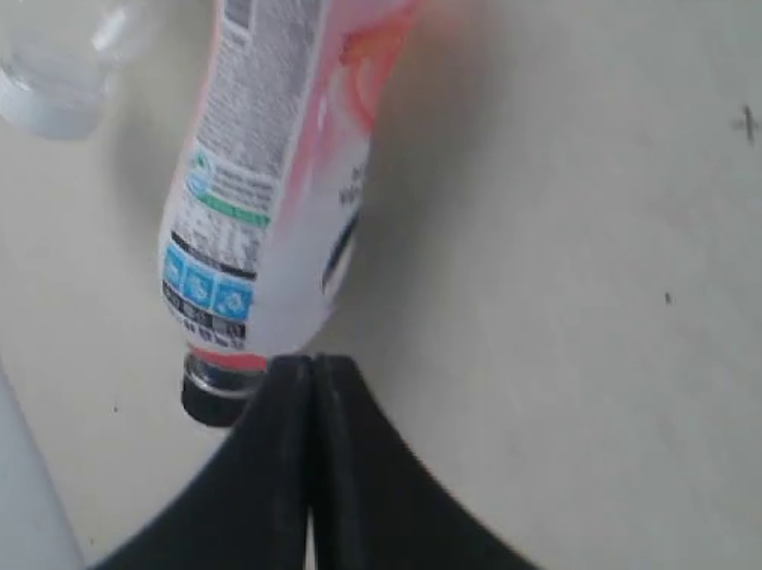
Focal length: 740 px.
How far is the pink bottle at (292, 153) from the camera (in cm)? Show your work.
Real span ≈ 5.7 cm
Opposite edges: (190, 136), (367, 166)
Span in pixels = √((367 - 190)² + (166 - 136)²) = 180 px
Depth = focal length × real span / span in pixels = 740 × 5.7 / 180 = 23.4 cm
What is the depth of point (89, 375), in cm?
38.5
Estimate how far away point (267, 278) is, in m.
0.232
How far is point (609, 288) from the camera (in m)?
0.239
